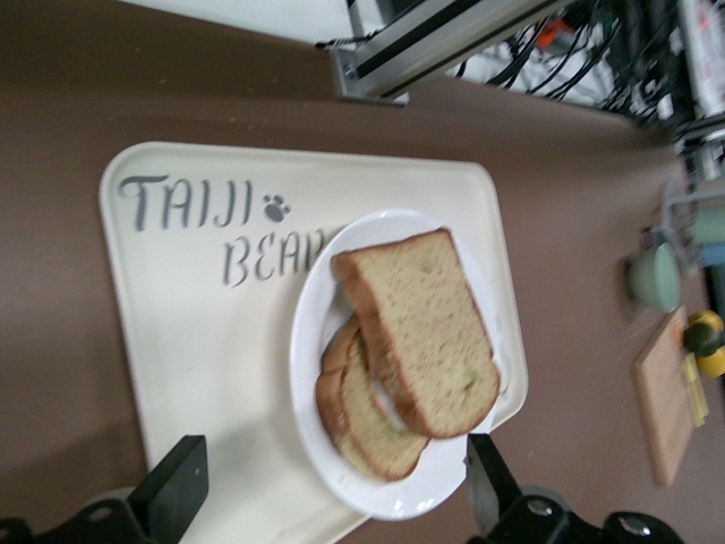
i need the depth for the point at 454,393
Maybe 30.1 centimeters.
I'm trying to figure out if the point at 375,37 or the point at 465,132 is closer to the camera. Which?
The point at 375,37 is closer to the camera.
Is the point at 320,362 further away from the camera than the point at 3,313? True or false?
true
Would you say the point at 62,53 or the point at 702,292 is farther from the camera?
The point at 702,292 is more distant.
